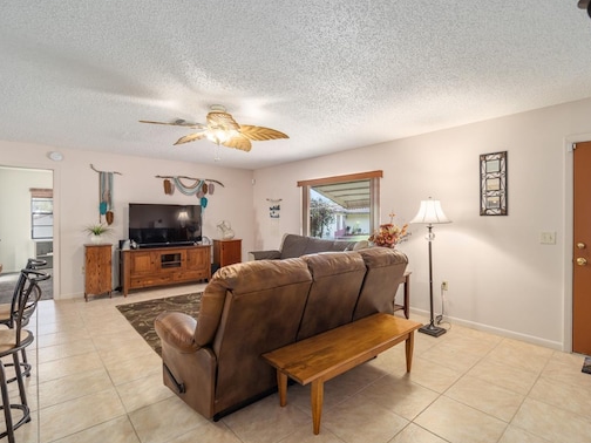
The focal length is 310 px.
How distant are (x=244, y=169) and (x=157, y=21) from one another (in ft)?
17.6

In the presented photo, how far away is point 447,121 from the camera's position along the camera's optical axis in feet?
11.6

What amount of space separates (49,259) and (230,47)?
7965 millimetres

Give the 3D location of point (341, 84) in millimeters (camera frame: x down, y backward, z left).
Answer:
(-1176, -2683, -409)

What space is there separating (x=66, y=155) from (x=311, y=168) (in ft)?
13.1

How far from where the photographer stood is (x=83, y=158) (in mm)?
5475

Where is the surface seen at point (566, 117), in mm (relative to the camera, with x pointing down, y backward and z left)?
(-1007, -2857, -2638)

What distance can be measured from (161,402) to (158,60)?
2445mm

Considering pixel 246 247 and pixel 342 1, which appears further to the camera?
pixel 246 247

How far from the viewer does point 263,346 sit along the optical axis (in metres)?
2.08

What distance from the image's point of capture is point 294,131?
162 inches

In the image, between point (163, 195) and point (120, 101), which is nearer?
point (120, 101)

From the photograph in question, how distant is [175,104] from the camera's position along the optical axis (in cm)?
318

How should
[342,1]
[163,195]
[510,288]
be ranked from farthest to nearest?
[163,195], [510,288], [342,1]

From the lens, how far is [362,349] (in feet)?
6.77

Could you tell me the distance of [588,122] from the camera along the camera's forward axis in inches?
108

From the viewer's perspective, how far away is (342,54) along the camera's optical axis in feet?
7.20

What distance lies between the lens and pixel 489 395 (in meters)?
2.21

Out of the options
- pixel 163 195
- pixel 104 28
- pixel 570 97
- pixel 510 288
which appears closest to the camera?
pixel 104 28

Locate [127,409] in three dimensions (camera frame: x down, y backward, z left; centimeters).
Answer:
(128, -222, 113)

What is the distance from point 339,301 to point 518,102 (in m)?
2.61

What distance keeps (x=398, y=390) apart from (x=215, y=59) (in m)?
2.80

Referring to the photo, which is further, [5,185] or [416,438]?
[5,185]
